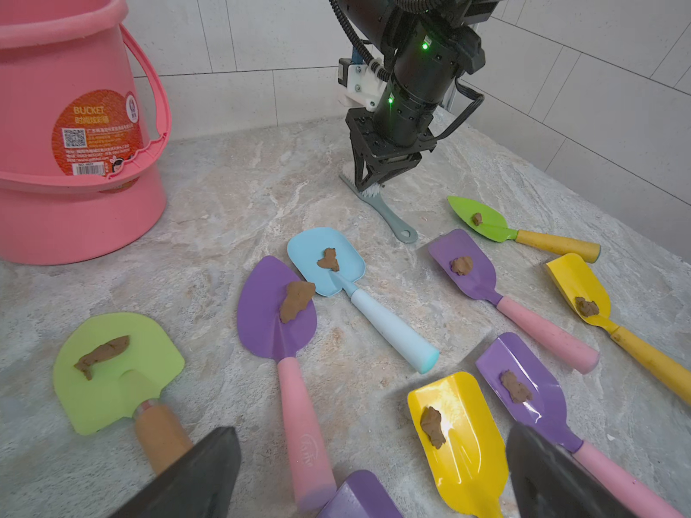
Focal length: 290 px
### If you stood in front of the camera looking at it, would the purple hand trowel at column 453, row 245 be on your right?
no

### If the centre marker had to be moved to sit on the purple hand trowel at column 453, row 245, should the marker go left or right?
right

